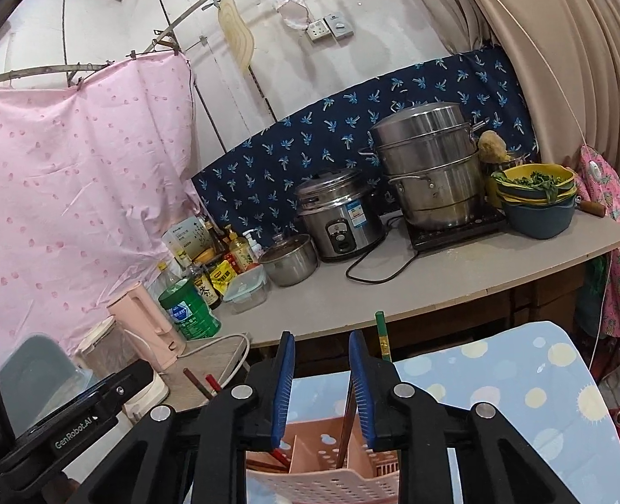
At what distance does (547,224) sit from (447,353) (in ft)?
1.336

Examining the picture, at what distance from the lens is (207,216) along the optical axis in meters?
1.252

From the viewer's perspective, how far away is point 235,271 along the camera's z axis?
1054 millimetres

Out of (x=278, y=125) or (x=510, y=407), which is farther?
(x=278, y=125)

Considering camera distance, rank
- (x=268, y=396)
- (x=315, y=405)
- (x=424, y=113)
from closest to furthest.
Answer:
(x=268, y=396) → (x=315, y=405) → (x=424, y=113)

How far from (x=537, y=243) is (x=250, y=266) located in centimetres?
94.0

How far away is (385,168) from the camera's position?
2.298 feet

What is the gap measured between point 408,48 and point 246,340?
1.199 m

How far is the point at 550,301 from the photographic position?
522mm

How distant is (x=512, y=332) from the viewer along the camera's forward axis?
0.359 meters

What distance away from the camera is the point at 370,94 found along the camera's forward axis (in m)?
0.851

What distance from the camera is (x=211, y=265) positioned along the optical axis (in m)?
0.989

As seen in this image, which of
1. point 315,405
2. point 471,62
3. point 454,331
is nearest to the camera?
point 315,405

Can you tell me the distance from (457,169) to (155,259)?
3.389 ft

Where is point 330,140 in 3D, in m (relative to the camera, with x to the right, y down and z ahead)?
(0.075, -0.421, 0.961)

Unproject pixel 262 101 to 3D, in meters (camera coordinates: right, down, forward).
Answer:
(-0.212, -0.661, 1.050)

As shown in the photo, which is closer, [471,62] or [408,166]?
[408,166]

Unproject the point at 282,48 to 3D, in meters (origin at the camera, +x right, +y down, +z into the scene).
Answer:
(-0.129, -0.882, 0.928)

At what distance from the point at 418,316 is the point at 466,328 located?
16.0cm

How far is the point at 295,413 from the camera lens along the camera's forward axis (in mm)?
430

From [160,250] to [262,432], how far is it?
3.577ft

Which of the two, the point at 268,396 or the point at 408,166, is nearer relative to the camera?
the point at 268,396

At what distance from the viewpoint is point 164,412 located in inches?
2.39
